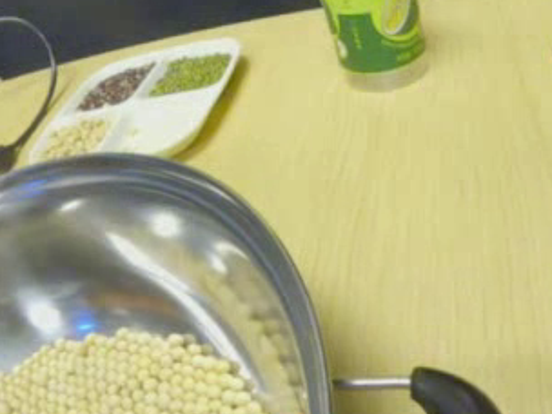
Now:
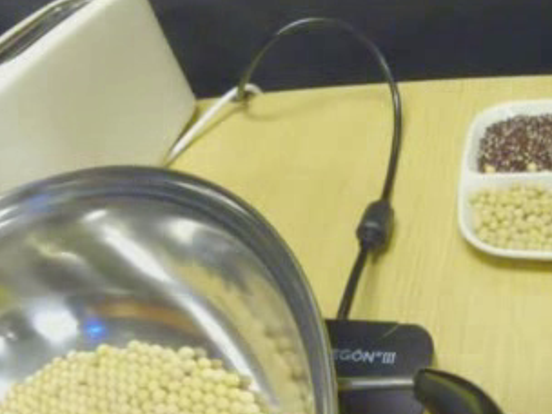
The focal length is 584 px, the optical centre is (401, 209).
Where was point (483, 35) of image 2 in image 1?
[171, 8]
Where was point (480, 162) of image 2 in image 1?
[75, 108]
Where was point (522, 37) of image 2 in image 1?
[201, 4]
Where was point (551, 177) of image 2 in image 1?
[109, 110]
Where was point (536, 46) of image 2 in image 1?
[215, 10]
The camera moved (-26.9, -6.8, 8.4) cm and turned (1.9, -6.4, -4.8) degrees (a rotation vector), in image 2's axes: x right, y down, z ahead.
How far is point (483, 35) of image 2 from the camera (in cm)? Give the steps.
Match in image 1: (171, 8)
Lens distortion: too large to triangulate
Estimated depth ≈ 58.4 cm
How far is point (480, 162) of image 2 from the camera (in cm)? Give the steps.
Match in image 1: (75, 108)
Lens distortion: too large to triangulate
Estimated depth ≈ 38.5 cm
